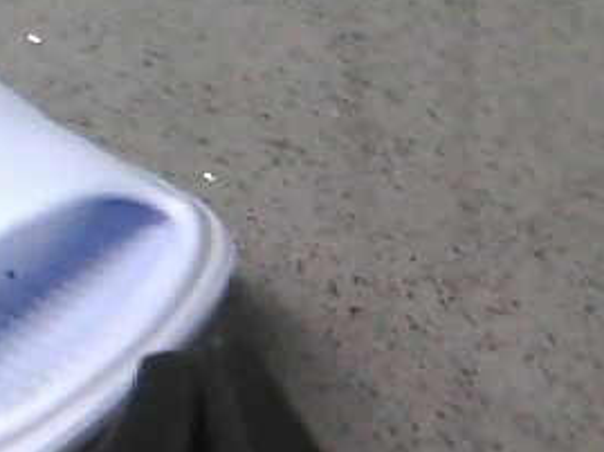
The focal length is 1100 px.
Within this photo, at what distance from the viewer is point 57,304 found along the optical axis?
239 millimetres

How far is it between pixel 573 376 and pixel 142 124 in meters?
0.181

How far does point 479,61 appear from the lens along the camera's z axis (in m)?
0.407

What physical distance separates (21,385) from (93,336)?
0.018m

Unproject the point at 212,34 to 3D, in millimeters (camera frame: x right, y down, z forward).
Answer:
(-36, -77, 441)

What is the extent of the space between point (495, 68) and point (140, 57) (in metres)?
0.139

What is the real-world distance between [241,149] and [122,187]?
134 millimetres

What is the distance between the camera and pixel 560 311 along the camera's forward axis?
32.5 cm

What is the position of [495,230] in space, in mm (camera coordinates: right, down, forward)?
(59, 1, 349)

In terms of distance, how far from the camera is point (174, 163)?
15.31 inches

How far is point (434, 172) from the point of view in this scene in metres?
0.370

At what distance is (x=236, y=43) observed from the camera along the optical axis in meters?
0.433

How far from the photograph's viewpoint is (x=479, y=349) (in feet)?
1.046

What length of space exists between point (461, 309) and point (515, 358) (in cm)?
2.2

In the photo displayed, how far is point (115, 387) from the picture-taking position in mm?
223

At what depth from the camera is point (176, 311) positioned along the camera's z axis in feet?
0.778

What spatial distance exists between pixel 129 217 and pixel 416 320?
0.106 meters

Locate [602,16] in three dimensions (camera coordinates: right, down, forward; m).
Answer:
(0.111, -0.078, 0.415)
